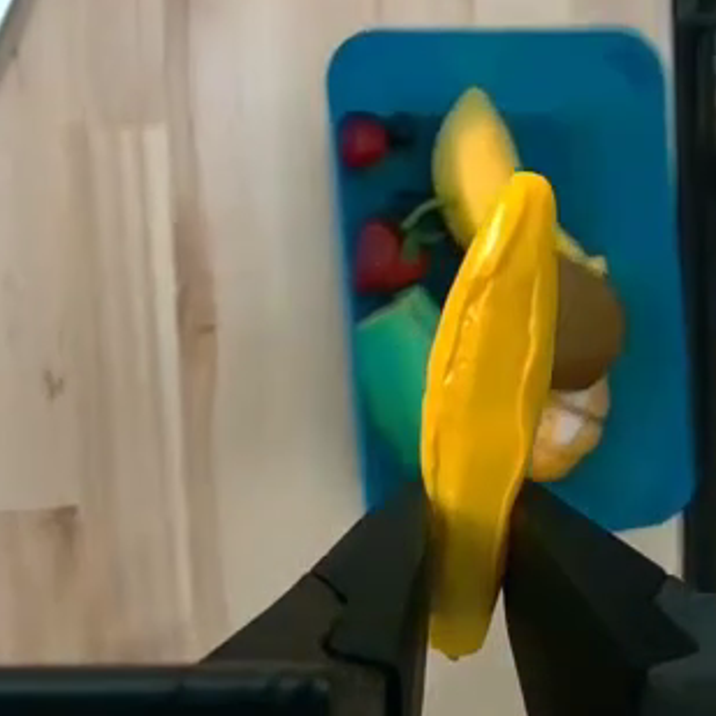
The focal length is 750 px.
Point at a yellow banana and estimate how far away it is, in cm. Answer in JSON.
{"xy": [499, 318], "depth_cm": 9.1}
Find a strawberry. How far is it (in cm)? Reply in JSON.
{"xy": [390, 262], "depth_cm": 29.6}
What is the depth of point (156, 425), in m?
0.313
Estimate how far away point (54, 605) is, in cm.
30.8
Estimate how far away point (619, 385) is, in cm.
31.5
